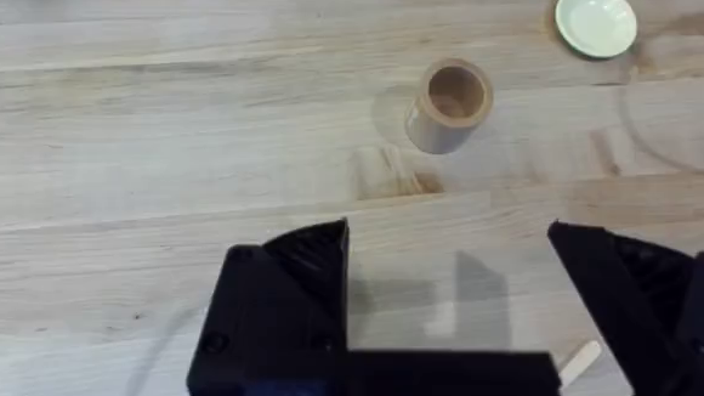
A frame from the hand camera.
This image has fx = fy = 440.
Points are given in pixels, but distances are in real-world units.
pixel (569, 386) ↔ pixel (225, 190) distance: 31.5 cm.
direct distance pixel (447, 94)–pixel (565, 368): 23.7 cm.
distance between pixel (98, 366) and pixel (160, 258): 8.7 cm.
pixel (447, 94) distance to camera: 36.8 cm.
